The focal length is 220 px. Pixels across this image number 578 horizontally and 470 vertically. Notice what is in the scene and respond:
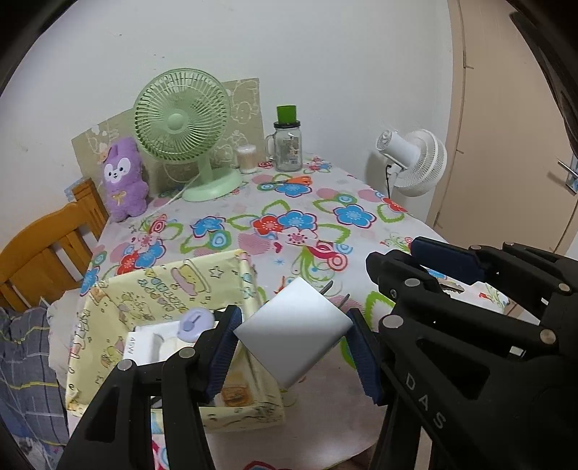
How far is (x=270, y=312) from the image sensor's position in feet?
0.336

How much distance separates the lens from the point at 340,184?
0.521m

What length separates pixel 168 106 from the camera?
309mm

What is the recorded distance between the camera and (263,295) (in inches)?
11.26

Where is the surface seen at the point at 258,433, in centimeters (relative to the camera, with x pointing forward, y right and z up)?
(16.0, -3.1, -17.3)

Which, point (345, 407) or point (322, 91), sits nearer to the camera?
point (345, 407)

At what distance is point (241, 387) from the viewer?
0.172 m

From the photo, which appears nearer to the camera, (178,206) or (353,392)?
(353,392)

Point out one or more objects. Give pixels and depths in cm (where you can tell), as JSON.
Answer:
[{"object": "metal key", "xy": [451, 287]}, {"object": "yellow fabric box", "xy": [173, 285], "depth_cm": 21.0}, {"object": "white charger plug", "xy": [296, 329], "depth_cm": 9.7}]

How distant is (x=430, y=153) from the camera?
621 millimetres

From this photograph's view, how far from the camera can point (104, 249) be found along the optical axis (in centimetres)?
38.9

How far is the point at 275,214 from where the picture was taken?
430mm

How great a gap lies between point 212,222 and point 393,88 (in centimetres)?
88.5

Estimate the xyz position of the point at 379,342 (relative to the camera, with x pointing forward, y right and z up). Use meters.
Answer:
(0.072, 0.032, -0.033)

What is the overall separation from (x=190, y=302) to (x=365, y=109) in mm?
862

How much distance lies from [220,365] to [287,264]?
0.837 feet

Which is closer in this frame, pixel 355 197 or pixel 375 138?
pixel 355 197

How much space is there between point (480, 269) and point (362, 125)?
2.762ft
